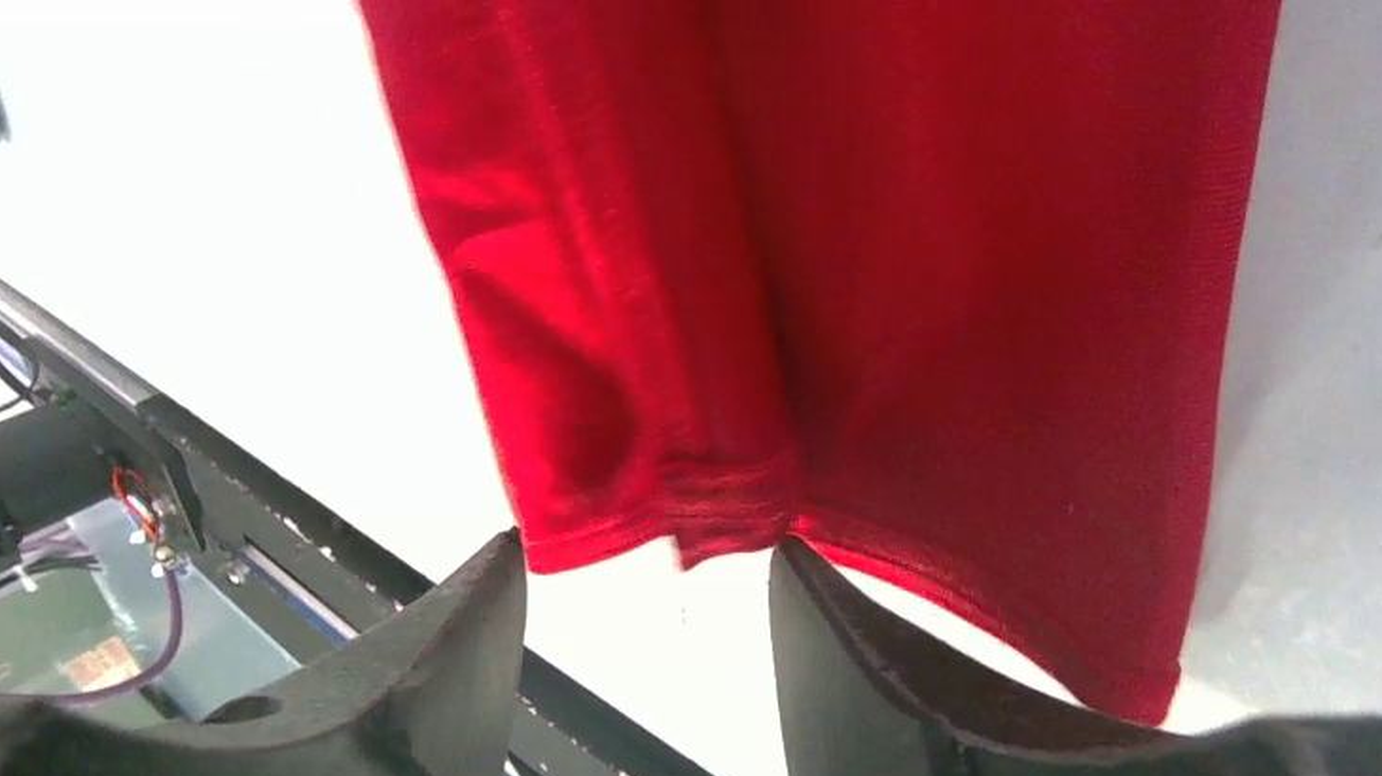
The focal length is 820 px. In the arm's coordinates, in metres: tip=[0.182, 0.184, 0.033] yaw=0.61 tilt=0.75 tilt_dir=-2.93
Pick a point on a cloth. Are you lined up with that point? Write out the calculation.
Cloth: at (835, 231)
Spot straight below the gripper: (647, 547)
Offset right in the image ≈ 0.017 m
Offset up in the image ≈ 0.056 m
Image right, in the arm's axes = (cos(yaw), sin(yaw)) = (cos(0.61), sin(0.61)) = (0.820, 0.573)
Image up, in the arm's axes = (-sin(yaw), cos(yaw)) = (-0.573, 0.820)
Move = offset right · image right + offset up · image up = 0.017 · (0.820, 0.573) + 0.056 · (-0.573, 0.820) = (-0.018, 0.056) m
New position = tip + move = (0.182, 0.184) + (-0.018, 0.056) = (0.164, 0.240) m
Distance to move = √((-0.018)² + 0.056²) = 0.059 m
Lined up (within 0.02 m)? 0.059 ≥ 0.02, so no
